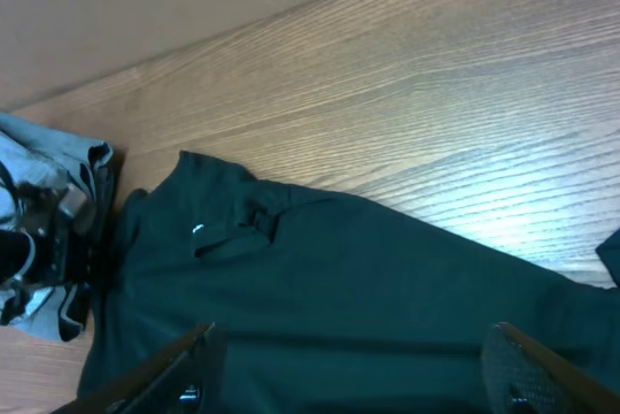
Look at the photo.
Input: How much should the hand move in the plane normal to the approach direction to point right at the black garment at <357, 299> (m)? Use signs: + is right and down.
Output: [0.004, 0.190]
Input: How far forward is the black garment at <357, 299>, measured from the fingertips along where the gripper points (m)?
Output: 0.254
